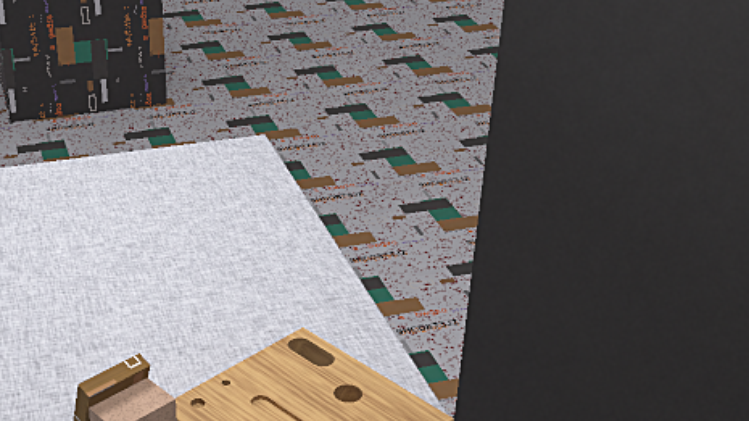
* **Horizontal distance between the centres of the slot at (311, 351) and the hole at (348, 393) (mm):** 73 millimetres
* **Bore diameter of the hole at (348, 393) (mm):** 28 millimetres
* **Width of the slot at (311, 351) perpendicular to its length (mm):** 24 millimetres
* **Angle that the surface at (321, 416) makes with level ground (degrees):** 0°
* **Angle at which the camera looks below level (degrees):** 30°
